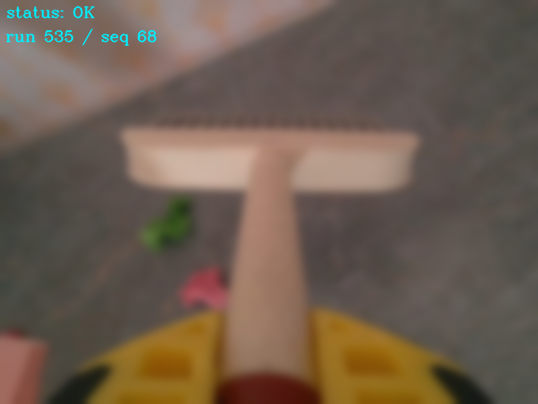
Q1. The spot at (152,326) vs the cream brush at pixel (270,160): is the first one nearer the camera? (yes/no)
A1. no

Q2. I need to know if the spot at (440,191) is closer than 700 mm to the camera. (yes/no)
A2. yes

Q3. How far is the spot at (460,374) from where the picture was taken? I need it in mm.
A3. about 65 mm

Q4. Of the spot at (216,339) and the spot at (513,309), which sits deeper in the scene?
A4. the spot at (513,309)

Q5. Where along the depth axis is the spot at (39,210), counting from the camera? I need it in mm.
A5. about 521 mm

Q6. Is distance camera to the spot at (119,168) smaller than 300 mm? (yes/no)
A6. no

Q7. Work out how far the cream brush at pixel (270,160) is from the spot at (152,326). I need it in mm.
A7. about 307 mm

